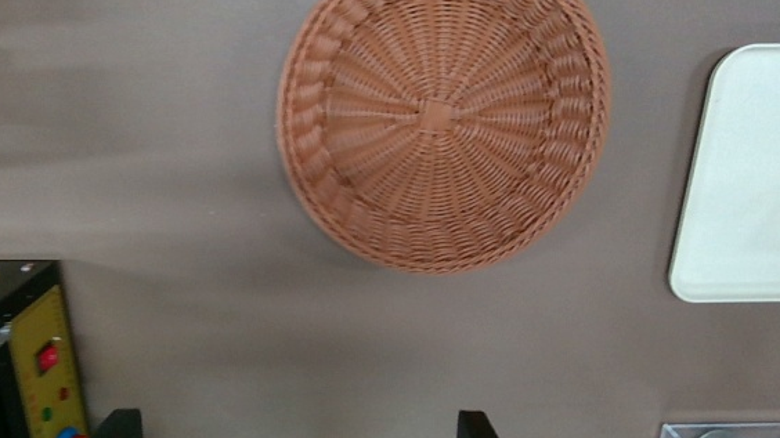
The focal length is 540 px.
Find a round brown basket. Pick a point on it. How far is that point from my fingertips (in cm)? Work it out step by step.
Where the fingertips would meet: at (304, 419), depth ≈ 16.3 cm
Round brown basket: at (446, 89), depth ≈ 51.0 cm
Forward = object depth − fingertip depth = 51.0 − 16.3 = 34.7 cm
Right of the fingertips ≈ 10.9 cm
Down from the fingertips ≈ -20.3 cm
Total distance = √(forward² + right² + down²) = √(34.7² + 10.9² + (-20.3)²) = 41.7 cm
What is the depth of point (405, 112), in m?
0.517
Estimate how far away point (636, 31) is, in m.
0.502
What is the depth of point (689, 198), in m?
0.552
